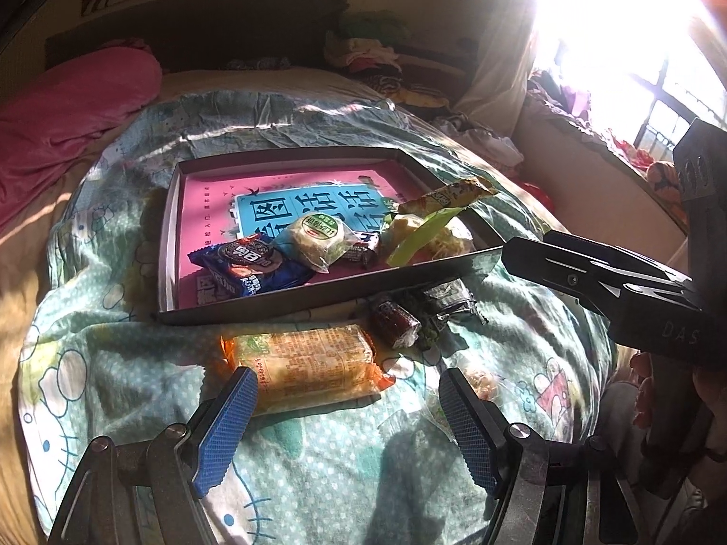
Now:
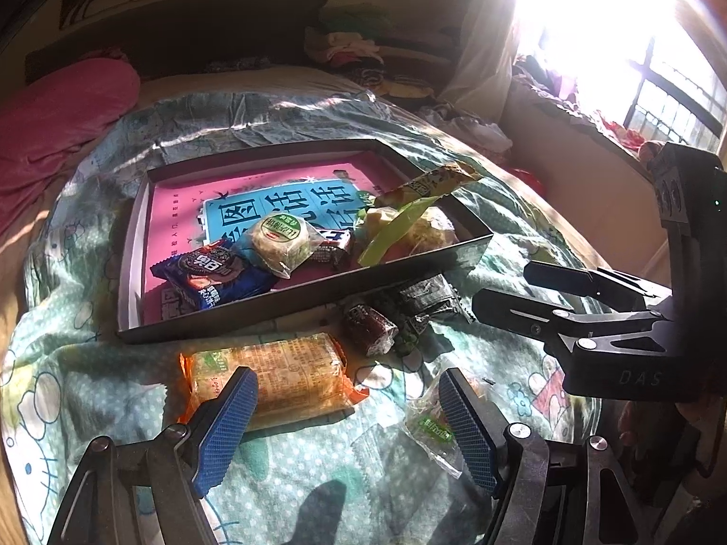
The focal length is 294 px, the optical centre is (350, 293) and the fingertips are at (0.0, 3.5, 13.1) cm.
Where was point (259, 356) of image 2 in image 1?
[298, 342]
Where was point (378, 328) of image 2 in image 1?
[404, 323]
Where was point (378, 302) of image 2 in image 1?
[403, 301]
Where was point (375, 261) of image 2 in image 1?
[403, 263]
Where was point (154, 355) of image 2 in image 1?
[192, 337]
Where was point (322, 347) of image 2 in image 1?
[355, 337]
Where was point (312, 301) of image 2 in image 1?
[344, 295]
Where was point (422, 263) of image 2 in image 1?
[443, 268]
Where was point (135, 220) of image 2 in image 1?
[169, 209]
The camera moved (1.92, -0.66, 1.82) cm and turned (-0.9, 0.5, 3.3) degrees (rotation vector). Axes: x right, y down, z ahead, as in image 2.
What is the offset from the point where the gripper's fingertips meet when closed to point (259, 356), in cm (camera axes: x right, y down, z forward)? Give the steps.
Same point in image 1: (298, 342)
Lens distortion: too large to triangulate
Estimated depth ≈ 15.5 cm
Right of the camera ≈ -5.1 cm
Down from the camera ≈ 3.5 cm
Offset = (right, down, depth) − fingertips = (-5.1, 3.5, 15.5) − (0.0, 3.5, 13.1) = (-5.1, 0.0, 2.4) cm
Between the fingers? no
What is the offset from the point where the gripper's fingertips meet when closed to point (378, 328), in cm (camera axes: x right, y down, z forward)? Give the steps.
Same point in image 1: (404, 323)
Lens distortion: small
Corrected for the turn = (404, 323) rotated by (0.9, -0.5, -3.3) degrees = (403, 315)
Shift in x = 403 − 378 = 25 px
Pixels from centre = 403 − 350 = 53 px
Depth = (focal length × move right − pixels from centre × move ahead) ÷ shift = (294 × 1.92 − 53 × 1.82) ÷ 25 = (564.48 − 96.46) ÷ 25 = 468.02 ÷ 25 = 18.7 cm
Right of the camera = (x − centre x) × depth ÷ focal length = (378 − 350) × 18.7 ÷ 294 = 1.8 cm
Down from the camera = (y − centre y) × depth ÷ focal length = (328 − 293) × 18.7 ÷ 294 = 2.2 cm
Offset = (right, down, depth) − fingertips = (1.8, 2.2, 18.7) − (0.0, 3.5, 13.1) = (1.8, -1.3, 5.6) cm
Between the fingers? no
